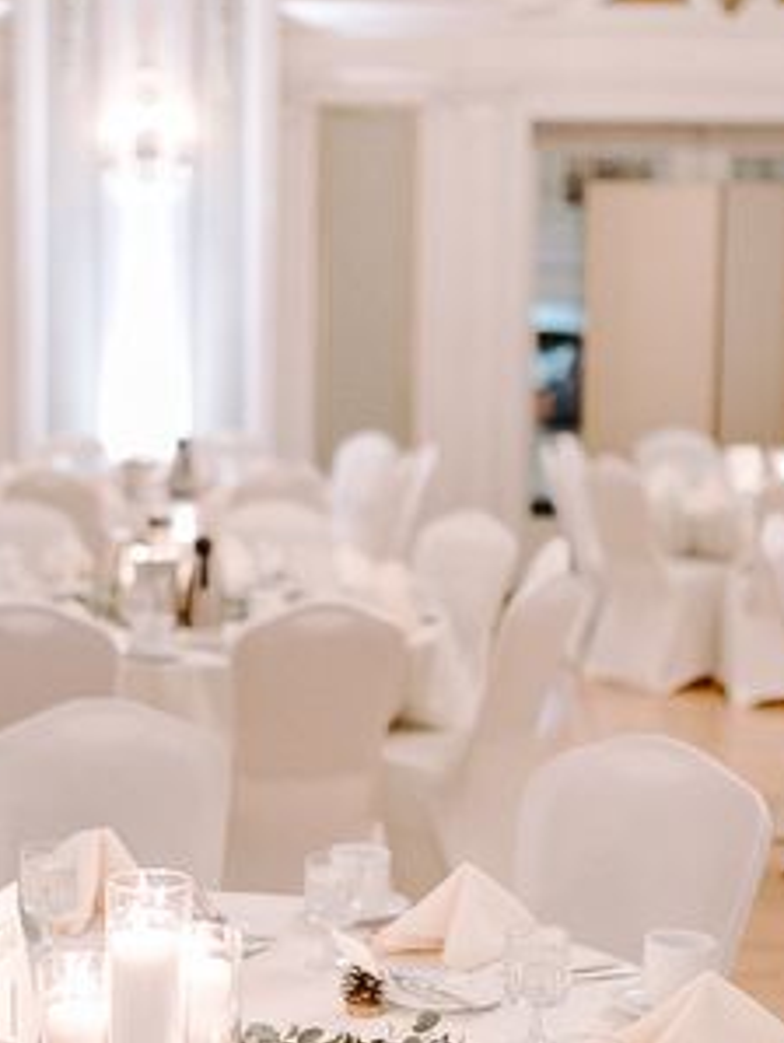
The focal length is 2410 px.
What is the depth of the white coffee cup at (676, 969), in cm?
279.9
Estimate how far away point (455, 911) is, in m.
3.070
